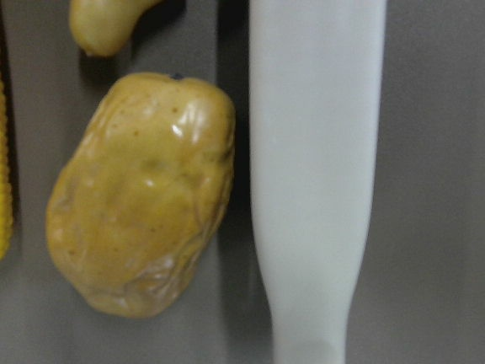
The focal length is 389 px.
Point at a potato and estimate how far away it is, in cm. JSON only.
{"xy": [143, 193], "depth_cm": 12.1}
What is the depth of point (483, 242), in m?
0.18
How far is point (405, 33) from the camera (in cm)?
16.1
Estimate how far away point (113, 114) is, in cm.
12.1
